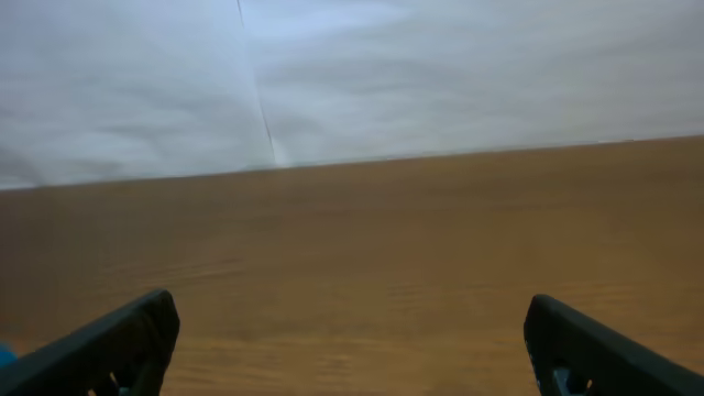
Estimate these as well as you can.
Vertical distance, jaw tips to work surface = 8.4 inches
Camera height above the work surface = 11.5 inches
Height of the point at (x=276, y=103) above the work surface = 5.0 inches
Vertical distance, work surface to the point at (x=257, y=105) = 5.0 inches
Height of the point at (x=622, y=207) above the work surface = 0.0 inches
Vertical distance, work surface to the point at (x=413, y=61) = 6.7 inches
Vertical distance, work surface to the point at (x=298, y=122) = 3.5 inches
